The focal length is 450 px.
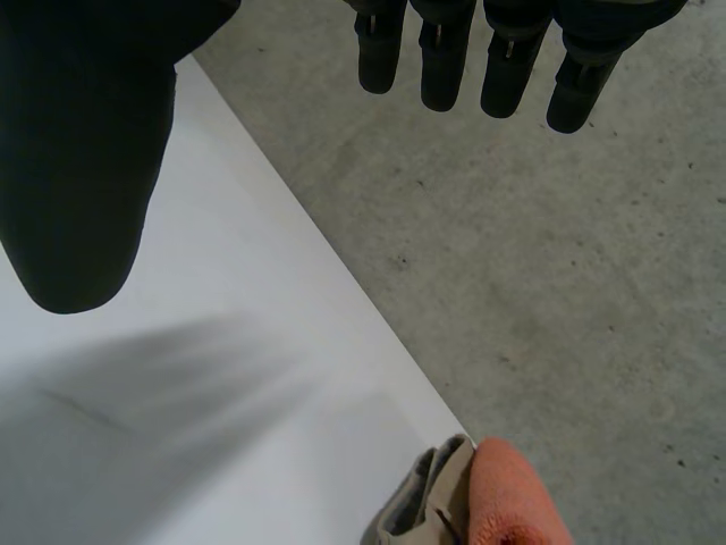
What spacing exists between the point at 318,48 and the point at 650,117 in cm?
48.5

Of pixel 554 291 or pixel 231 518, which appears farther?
pixel 554 291

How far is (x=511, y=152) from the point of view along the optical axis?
624 mm

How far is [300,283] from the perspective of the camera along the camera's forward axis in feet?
1.629

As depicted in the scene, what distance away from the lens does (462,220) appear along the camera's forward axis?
2.124 ft

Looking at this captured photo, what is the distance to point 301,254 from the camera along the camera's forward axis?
561 millimetres

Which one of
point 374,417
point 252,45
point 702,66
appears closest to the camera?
point 374,417

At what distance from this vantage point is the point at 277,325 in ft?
1.285

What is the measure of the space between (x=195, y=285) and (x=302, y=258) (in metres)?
0.232

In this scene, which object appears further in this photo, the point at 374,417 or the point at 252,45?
the point at 252,45

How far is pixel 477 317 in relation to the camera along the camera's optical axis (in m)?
0.646

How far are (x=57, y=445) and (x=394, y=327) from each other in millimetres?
531

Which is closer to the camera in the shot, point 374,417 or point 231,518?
point 231,518

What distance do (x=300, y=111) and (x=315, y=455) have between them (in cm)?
55.8

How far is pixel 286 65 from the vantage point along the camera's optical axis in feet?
2.360

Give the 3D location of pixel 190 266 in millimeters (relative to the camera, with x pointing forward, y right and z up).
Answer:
(340, -129, 2)

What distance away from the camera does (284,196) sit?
67.0 centimetres

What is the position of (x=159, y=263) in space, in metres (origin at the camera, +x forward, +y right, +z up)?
(0.311, -0.139, 0.003)

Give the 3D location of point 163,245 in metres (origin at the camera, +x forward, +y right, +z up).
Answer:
(0.330, -0.145, 0.017)

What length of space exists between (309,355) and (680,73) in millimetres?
580

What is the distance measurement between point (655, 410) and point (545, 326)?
17.3 cm

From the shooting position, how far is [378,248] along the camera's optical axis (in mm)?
685

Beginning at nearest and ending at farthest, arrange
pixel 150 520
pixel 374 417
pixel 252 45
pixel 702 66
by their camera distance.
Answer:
pixel 150 520 → pixel 374 417 → pixel 702 66 → pixel 252 45
